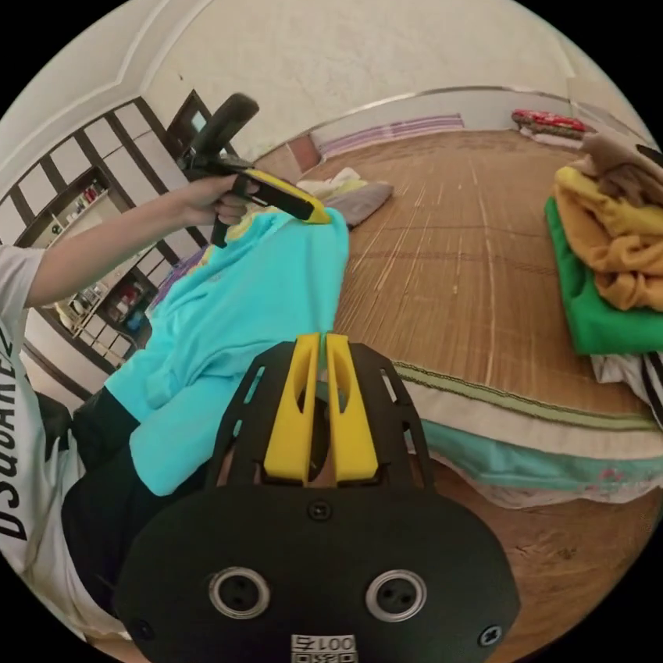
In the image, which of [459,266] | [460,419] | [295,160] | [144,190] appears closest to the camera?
[460,419]

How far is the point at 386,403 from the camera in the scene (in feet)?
0.26

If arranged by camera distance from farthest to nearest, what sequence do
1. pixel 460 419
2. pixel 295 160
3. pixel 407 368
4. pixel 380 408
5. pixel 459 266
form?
pixel 295 160
pixel 459 266
pixel 407 368
pixel 460 419
pixel 380 408

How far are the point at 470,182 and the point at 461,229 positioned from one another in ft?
1.05

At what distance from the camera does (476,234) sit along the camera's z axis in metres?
0.32

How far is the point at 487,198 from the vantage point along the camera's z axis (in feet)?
1.28

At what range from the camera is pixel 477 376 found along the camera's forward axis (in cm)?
18.5

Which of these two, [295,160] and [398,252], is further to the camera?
[295,160]

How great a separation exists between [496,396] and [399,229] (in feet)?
1.19

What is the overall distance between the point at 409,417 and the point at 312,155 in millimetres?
2626

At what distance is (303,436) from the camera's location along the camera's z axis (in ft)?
0.22

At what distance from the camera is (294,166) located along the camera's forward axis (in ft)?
5.87

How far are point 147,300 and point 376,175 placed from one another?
3529mm

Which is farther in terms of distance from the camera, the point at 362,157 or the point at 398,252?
the point at 362,157

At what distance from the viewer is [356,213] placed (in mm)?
470

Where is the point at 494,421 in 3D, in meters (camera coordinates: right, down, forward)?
(0.150, 0.080, 0.158)

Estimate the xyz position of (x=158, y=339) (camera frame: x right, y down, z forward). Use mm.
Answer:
(-405, 16, 416)

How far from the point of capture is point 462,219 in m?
0.36

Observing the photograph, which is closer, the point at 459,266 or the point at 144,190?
the point at 459,266

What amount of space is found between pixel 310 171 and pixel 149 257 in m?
2.65

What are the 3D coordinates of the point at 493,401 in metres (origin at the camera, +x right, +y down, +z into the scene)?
(0.152, 0.063, 0.166)

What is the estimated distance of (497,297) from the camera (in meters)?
0.23

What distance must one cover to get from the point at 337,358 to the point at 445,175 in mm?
792
